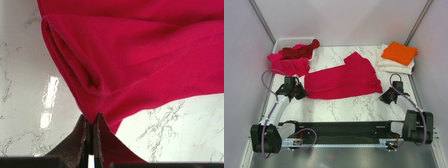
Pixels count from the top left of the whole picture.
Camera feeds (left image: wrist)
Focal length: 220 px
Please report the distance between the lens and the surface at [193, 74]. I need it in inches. Approximately 11.1 in.
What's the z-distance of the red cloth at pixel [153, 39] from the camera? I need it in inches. Approximately 8.9 in.
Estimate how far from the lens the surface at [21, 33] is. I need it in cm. Approximately 17.7 cm.
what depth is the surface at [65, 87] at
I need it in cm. Approximately 21.5 cm.
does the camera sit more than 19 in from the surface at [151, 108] No.
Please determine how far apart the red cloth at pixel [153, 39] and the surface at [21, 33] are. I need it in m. Approximately 0.127 m.
